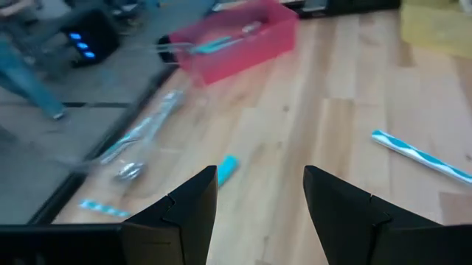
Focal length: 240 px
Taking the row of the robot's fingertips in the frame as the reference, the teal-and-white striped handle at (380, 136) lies above it.
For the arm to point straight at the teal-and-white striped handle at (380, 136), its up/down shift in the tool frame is 4.9 cm down.
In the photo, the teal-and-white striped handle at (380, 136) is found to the right of the gripper.
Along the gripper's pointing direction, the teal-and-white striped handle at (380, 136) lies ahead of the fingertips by 18.6 cm.
